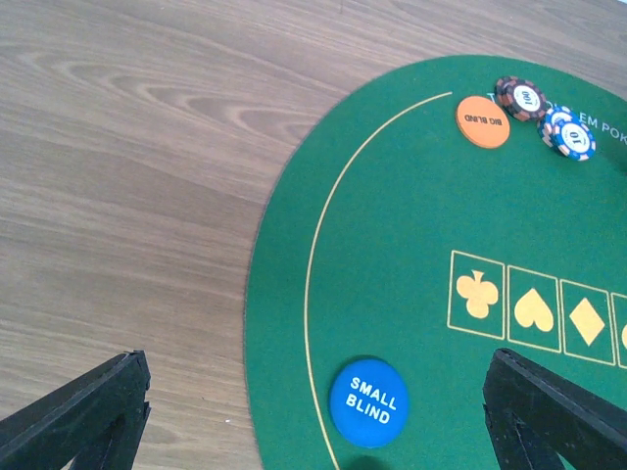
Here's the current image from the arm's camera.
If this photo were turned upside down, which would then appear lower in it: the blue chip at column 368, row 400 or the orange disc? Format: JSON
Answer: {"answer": "the orange disc"}
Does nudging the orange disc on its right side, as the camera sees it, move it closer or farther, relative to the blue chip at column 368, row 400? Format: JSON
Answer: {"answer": "closer"}
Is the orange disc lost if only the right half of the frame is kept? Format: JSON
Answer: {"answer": "no"}
